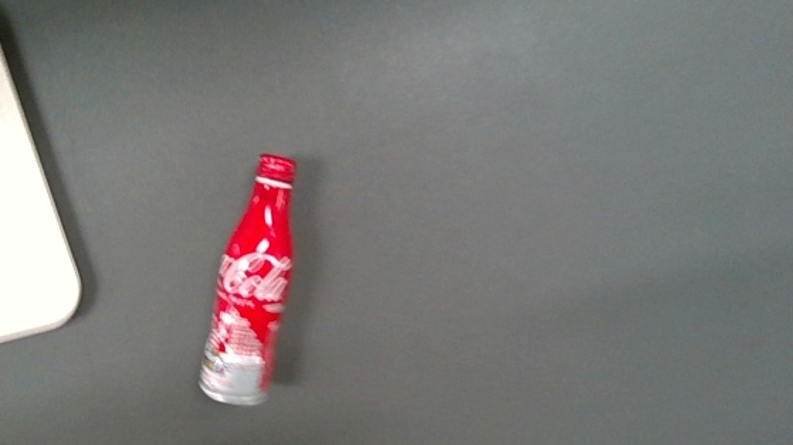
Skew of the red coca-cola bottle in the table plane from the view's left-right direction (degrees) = 77
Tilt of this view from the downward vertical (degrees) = 7
